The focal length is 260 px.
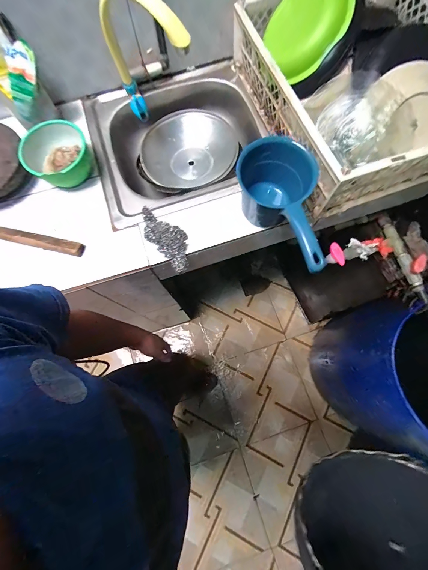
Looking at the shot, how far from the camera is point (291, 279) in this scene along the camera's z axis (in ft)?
4.891

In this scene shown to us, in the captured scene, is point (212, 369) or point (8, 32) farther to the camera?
point (212, 369)

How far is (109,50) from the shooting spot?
55.9 centimetres

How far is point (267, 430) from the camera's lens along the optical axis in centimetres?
127.5

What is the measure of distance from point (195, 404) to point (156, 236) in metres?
1.045

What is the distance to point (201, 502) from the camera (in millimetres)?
1172

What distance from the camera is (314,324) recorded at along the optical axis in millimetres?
1412

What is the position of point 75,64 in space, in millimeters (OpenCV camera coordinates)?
(-292, -465, 545)

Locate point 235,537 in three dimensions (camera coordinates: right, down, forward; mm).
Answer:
(96, 1123, 1156)

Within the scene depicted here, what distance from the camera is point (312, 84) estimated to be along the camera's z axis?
1.751 ft

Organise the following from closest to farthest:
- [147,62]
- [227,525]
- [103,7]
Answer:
[103,7]
[147,62]
[227,525]

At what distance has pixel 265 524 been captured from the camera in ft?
3.863

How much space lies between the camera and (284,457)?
1.242 meters

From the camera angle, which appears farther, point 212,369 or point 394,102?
point 212,369

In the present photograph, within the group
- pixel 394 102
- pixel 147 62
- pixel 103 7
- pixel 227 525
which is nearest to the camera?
pixel 103 7

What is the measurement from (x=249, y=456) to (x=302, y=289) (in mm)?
886

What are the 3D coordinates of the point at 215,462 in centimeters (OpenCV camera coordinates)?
(0.8, 83.8, 123.1)

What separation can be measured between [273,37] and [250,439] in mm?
1462

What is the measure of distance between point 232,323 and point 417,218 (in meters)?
1.322

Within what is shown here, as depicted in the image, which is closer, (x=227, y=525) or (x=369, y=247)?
(x=369, y=247)

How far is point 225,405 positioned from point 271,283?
0.692m

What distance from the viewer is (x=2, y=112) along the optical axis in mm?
580

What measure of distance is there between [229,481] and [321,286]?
3.437 feet
